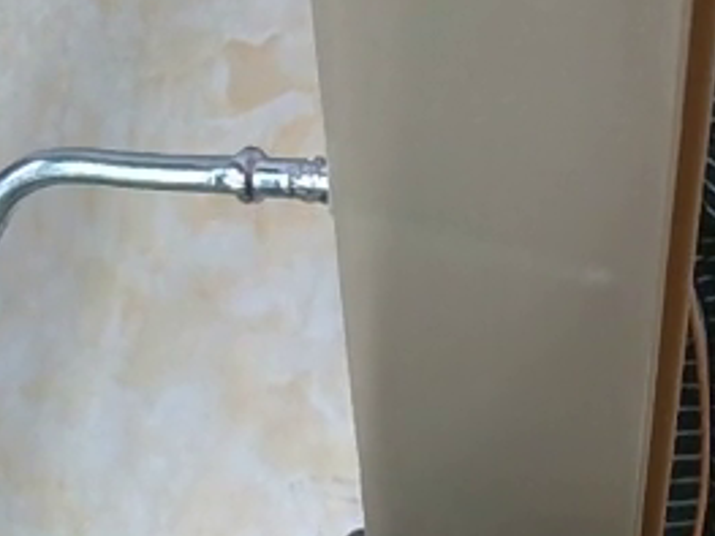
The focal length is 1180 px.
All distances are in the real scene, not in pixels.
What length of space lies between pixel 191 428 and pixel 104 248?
93mm

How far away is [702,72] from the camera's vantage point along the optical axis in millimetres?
80

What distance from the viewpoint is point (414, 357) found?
3.86 inches

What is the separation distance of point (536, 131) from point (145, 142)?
1.327 feet

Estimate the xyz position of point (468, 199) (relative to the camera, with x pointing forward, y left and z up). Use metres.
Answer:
(0.089, -0.009, 0.005)

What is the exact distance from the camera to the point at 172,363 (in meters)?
0.440

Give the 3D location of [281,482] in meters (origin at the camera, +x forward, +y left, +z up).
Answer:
(0.390, 0.024, -0.071)

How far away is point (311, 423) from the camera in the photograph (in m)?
0.386

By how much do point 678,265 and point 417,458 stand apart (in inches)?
1.18

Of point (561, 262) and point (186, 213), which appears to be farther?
point (186, 213)

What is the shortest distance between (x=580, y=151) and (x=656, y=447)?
2.8 cm

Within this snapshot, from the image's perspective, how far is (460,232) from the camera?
91 millimetres

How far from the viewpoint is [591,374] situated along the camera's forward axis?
0.092 m

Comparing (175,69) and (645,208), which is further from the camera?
(175,69)

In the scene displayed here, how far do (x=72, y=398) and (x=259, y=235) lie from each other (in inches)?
4.54

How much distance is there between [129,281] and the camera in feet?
1.536

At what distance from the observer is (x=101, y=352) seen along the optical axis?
0.471 meters

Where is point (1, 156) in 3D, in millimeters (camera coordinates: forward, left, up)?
(549, 150, 46)

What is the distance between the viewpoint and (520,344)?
93 mm

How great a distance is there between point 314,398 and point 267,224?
6.7 cm

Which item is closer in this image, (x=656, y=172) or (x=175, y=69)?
(x=656, y=172)
